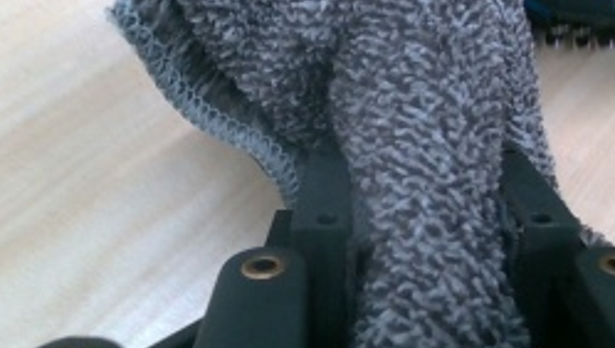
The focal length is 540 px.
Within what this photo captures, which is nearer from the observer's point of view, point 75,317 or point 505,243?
point 505,243

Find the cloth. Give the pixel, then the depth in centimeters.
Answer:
(381, 38), 7.5 centimeters

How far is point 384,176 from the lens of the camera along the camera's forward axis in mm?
68

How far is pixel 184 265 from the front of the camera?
15.0cm

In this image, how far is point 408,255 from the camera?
6.2cm

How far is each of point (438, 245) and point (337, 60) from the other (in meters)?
0.032

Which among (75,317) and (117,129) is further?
(117,129)

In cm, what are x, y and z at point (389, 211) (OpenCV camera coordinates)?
(1.0, 0.4, 6.5)

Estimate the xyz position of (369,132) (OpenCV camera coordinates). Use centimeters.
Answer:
(0.8, -0.6, 7.1)

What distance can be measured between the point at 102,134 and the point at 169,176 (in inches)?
0.98

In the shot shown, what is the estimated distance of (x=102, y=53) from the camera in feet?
0.582

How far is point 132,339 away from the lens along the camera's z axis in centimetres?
14.3

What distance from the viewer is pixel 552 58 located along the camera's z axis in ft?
0.572

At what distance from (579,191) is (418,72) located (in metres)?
0.108

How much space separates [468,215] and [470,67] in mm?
23

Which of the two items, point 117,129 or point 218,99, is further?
point 117,129

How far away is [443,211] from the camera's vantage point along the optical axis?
0.064m

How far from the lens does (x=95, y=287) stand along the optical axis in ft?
0.486
